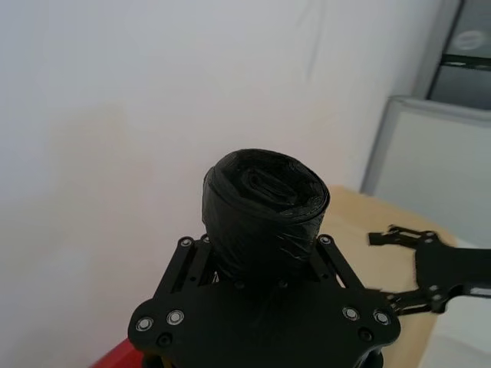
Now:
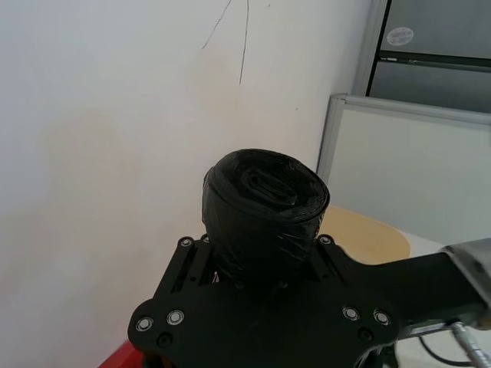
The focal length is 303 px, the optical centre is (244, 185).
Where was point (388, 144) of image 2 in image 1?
[446, 149]
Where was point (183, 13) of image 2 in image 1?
[270, 20]
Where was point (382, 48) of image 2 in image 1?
[448, 52]
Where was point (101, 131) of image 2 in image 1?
[202, 113]
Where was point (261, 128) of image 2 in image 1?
[320, 123]
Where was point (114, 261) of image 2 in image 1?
[196, 221]
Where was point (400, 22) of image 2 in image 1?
[472, 26]
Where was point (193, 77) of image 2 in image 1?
[271, 73]
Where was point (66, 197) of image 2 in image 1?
[173, 161]
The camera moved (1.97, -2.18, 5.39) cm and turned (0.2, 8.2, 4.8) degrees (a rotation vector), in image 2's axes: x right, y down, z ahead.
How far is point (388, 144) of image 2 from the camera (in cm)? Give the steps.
Same point in image 1: (446, 149)
Lens distortion: small
Without the rotation = (446, 149) rotated by (-0.2, -8.2, -4.8) degrees = (385, 139)
Parallax in y = 139 - 144 = -5 px, too small to triangulate
Estimated depth ≈ 77.3 cm
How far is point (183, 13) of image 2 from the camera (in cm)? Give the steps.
Same point in image 1: (270, 20)
Lens distortion: small
Without the rotation = (270, 20) rotated by (-0.2, -8.2, -4.8) degrees = (213, 21)
Parallax in x = 213 - 183 = 30 px
Pixels from centre = 213 - 244 = -31 px
Depth = (focal length · move right - pixels from centre · move ahead) / parallax = (303 · 1.97 - (-31) · 5.39) / 30 = (596.91 - (-167.09)) / 30 = 764 / 30 = 25.5 cm
